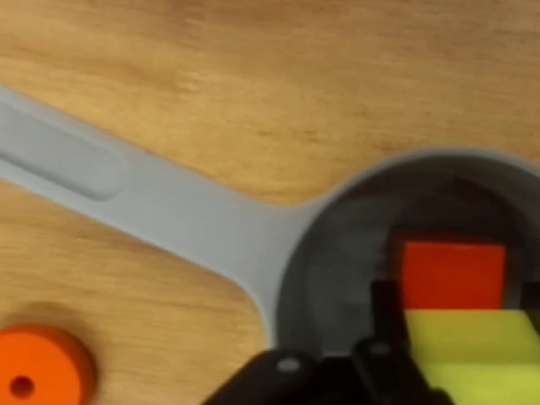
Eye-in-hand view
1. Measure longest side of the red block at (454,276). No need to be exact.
0.03 m
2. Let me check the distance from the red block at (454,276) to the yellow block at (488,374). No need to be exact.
0.04 m
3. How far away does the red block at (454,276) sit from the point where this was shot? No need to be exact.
0.17 m
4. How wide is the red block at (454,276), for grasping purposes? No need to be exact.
0.02 m
